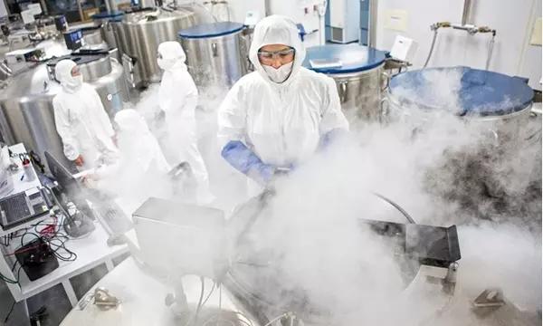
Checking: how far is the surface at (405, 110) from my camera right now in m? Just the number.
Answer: 2.87
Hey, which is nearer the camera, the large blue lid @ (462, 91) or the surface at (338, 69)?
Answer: large blue lid @ (462, 91)
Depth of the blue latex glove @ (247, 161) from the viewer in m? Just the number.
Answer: 2.65
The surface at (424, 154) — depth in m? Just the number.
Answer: 2.72
